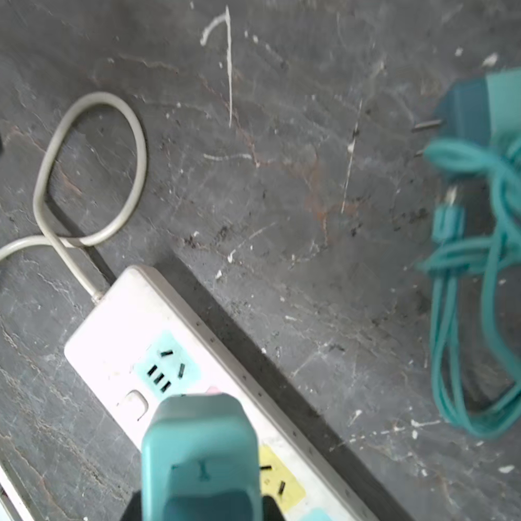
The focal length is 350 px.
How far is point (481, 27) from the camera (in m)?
0.189
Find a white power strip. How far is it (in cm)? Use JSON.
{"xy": [106, 326], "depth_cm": 22.3}
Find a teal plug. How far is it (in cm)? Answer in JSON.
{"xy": [197, 462], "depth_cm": 7.2}
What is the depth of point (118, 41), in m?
0.247
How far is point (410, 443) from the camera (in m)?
0.206
